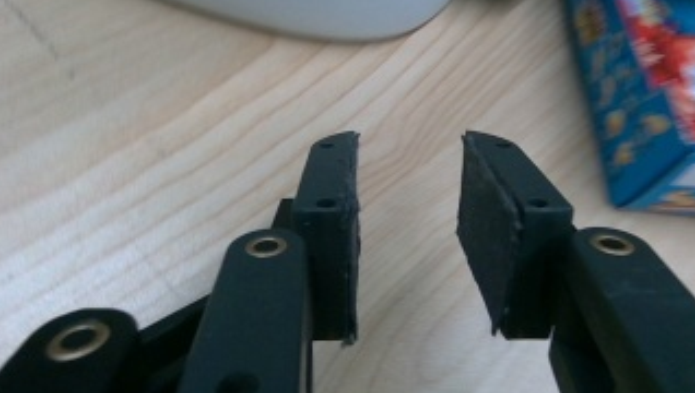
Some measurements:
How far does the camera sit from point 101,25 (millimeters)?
Maybe 176 millimeters.
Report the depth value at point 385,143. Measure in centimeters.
It's roughly 16.2 centimeters from the lens.
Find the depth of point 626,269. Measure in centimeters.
Maybe 6.7 centimeters.
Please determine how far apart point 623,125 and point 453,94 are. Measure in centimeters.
They're about 5.9 centimeters apart.
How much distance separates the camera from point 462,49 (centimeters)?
Roughly 18.6 centimeters.
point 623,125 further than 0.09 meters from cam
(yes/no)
Yes.
